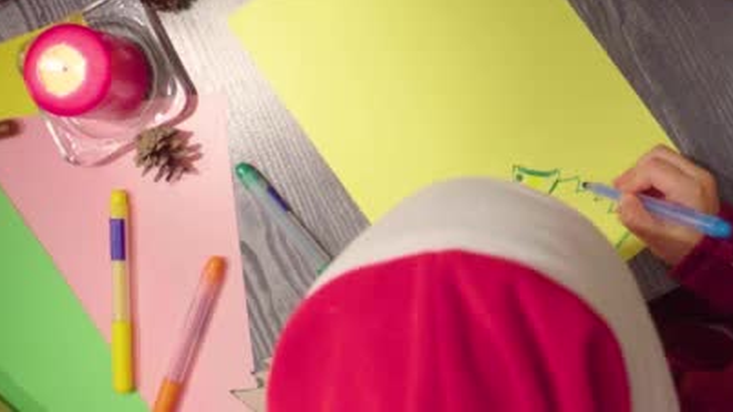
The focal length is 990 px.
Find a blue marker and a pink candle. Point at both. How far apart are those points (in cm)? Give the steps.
Blue marker: at (671, 212), depth ≈ 67.1 cm
Pink candle: at (86, 73), depth ≈ 66.7 cm
Gap in the image plane ≈ 40.5 cm
Depth gap = 67.1 - 66.7 = 0.4 cm
Total distance = sqrt(gap in the image plane^2 + depth gap^2) = sqrt(40.5^2 + 0.4^2) = 40.5 cm
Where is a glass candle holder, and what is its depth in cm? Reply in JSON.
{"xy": [128, 117], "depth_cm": 74.0}
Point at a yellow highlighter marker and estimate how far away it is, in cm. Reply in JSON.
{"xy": [121, 292], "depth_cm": 73.1}
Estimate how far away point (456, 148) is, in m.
0.712
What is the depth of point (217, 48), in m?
0.738
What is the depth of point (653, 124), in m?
0.709
